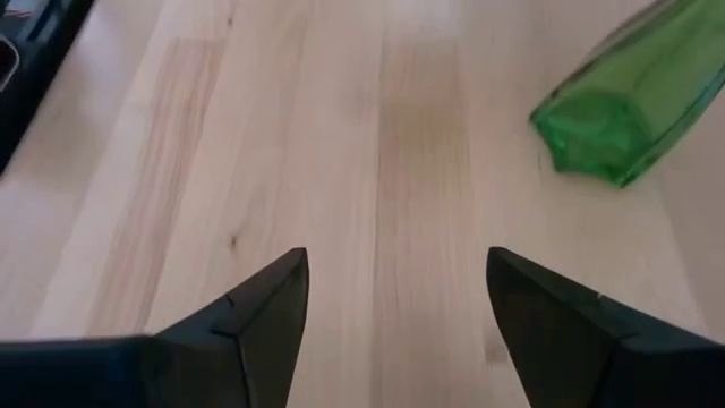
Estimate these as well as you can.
TCP correction for the green vase ... Right by 4 inches and up by 1 inch.
camera depth of the green vase ... 7 inches.
